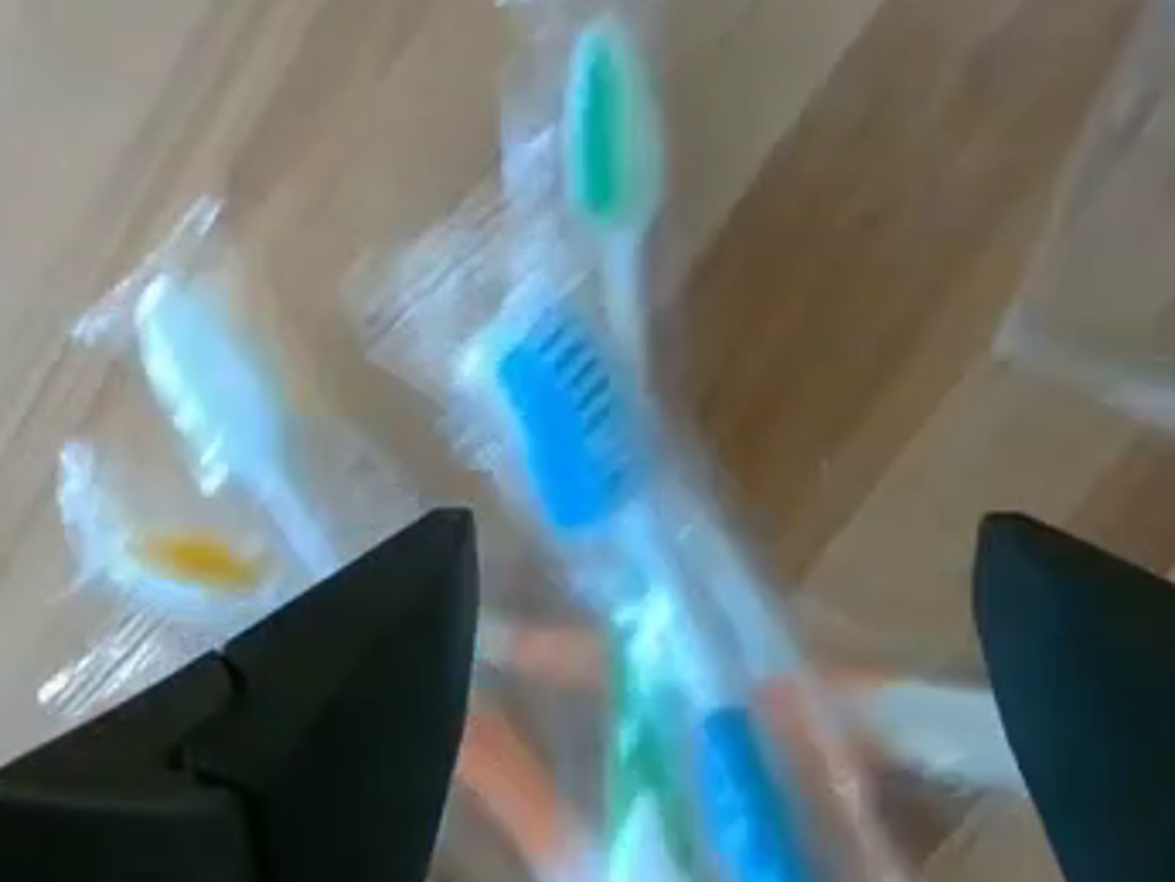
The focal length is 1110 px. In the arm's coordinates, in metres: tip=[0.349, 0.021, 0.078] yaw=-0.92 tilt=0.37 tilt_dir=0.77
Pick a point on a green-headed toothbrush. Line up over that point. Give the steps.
Green-headed toothbrush: pixel (604, 131)
Going straight down, the gripper lands at: (705, 517)
Offset right in the image ≈ -0.015 m
Offset up in the image ≈ 0.058 m
Image right, in the arm's axes = (cos(yaw), sin(yaw)) = (cos(-0.92), sin(-0.92)) = (0.606, -0.796)
Image up, in the arm's axes = (-sin(yaw), cos(yaw)) = (0.796, 0.606)
Move = offset right × image right + offset up × image up = -0.015 × (0.606, -0.796) + 0.058 × (0.796, 0.606) = (0.037, 0.047) m
Target = tip + move = (0.349, 0.021) + (0.037, 0.047) = (0.386, 0.068) m
Length of the move = √(0.037² + 0.047²) = 0.060 m
Lined up before moving (within 0.02 m)? 0.060 ≥ 0.02, so no
